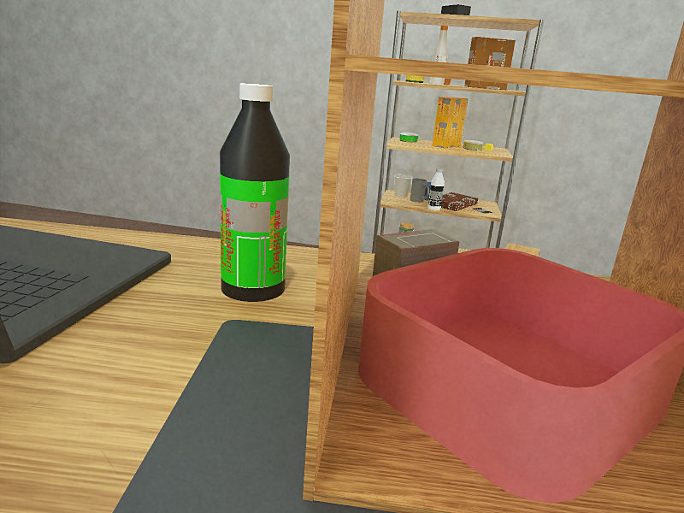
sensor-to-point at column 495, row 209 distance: 232.6 cm
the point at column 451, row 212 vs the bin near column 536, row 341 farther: the point at column 451, row 212
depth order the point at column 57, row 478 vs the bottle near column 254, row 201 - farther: the bottle near column 254, row 201
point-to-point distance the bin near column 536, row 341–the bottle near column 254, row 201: 28.5 cm
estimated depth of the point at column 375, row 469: 29.3 cm
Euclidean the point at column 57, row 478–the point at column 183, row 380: 10.6 cm
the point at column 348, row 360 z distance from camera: 40.1 cm
